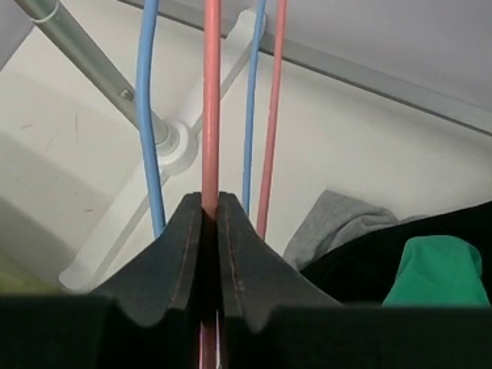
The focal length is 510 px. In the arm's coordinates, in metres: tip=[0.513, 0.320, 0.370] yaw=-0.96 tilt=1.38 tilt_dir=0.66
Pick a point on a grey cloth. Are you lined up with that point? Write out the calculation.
Grey cloth: pixel (337, 219)
Where the gripper would land if lowered vertically: (328, 348)
Gap right in the picture ~ 0.021 m
Gap up in the picture ~ 0.112 m
Picture right, in the arm's axes = (cos(yaw), sin(yaw)) = (cos(-0.96), sin(-0.96)) = (0.574, -0.819)
Picture up, in the arm's axes = (-sin(yaw), cos(yaw)) = (0.819, 0.574)
Move = gap right * picture right + gap up * picture up = 0.021 * (0.574, -0.819) + 0.112 * (0.819, 0.574) = (0.104, 0.047) m
New position = tip + move = (0.513, 0.320) + (0.104, 0.047) = (0.617, 0.367) m
Distance to move = sqrt(0.104**2 + 0.047**2) = 0.114 m
Lined up (within 0.02 m)? 0.114 >= 0.02, so no
